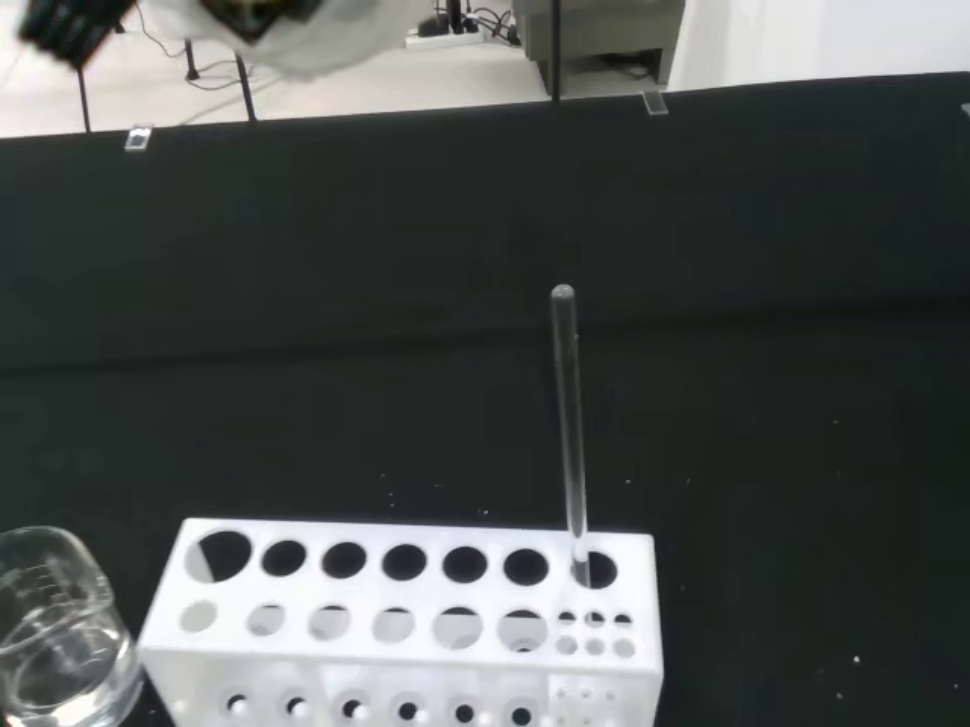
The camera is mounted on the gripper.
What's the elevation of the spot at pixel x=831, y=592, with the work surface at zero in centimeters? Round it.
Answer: 0
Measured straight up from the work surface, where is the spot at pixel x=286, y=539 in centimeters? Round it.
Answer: 9
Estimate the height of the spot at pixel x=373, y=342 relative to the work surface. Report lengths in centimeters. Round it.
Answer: 0
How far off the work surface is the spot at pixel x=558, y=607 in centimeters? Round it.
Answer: 9
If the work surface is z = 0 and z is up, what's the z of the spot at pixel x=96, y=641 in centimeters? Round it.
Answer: 6
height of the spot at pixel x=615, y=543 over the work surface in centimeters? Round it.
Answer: 9
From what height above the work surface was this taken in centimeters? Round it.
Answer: 46
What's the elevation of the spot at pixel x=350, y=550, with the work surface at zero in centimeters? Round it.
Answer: 8
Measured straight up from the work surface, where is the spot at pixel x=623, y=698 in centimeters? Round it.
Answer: 7
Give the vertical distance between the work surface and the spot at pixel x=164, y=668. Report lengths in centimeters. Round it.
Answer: 7
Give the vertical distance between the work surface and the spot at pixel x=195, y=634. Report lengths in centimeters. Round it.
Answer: 9
